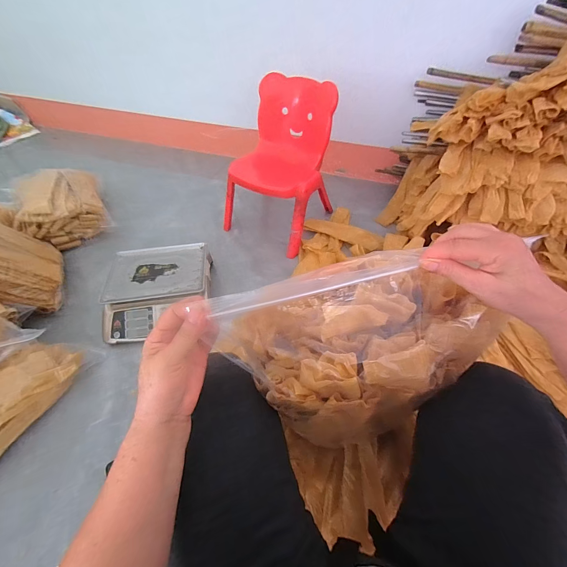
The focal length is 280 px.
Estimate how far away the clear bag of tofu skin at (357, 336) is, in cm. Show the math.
Opposite edges: (255, 383), (502, 313)
Physical span ≈ 32.4 cm
Apparent span = √((502 - 255)² + (383 - 313)²) = 257 px
Distance = focal length · physical span / apparent span = 280 · 32.4 / 257 = 35.3 cm
